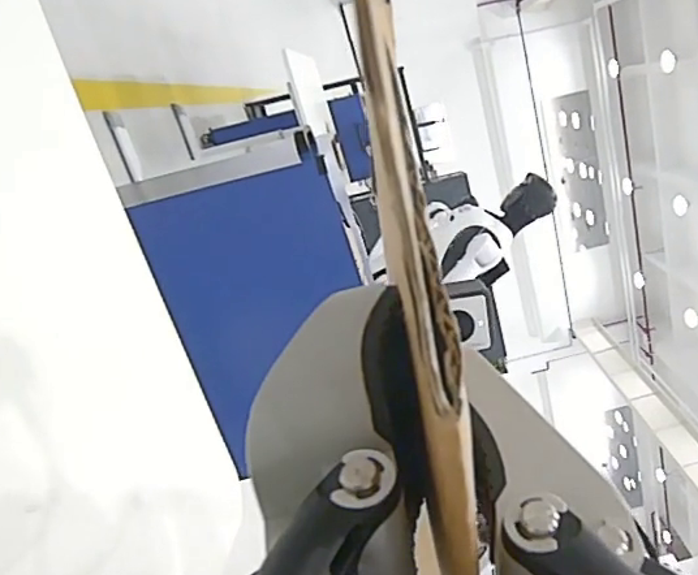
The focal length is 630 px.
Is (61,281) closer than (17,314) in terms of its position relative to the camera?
No

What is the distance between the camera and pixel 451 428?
0.322 ft

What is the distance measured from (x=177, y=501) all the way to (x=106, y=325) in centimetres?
16.6

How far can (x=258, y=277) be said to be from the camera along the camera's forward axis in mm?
1258

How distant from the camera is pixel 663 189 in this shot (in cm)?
620.3

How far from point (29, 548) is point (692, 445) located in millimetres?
6773

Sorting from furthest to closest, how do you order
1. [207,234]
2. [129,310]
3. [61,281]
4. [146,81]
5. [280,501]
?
1. [146,81]
2. [207,234]
3. [129,310]
4. [61,281]
5. [280,501]

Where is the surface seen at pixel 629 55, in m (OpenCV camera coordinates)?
(2.977, -2.523, 6.466)

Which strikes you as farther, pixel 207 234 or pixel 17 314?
pixel 207 234

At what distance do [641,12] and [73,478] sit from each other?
7216mm

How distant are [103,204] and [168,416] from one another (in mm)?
201

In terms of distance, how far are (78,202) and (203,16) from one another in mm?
3587

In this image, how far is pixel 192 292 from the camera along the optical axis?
1.276 m

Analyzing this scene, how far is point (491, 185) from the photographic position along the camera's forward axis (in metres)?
6.692

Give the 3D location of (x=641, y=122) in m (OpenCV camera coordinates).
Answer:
(3.120, -1.808, 6.435)

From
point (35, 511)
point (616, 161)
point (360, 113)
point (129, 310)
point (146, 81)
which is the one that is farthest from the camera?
point (616, 161)

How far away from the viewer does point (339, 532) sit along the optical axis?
3.23 inches

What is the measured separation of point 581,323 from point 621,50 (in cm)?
300.0

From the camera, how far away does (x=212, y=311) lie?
1283 millimetres

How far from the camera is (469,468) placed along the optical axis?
99 mm

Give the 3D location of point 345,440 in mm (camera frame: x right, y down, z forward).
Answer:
(-1, 25, 103)

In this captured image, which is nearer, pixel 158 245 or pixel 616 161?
pixel 158 245

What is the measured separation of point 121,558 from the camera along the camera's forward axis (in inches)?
18.78
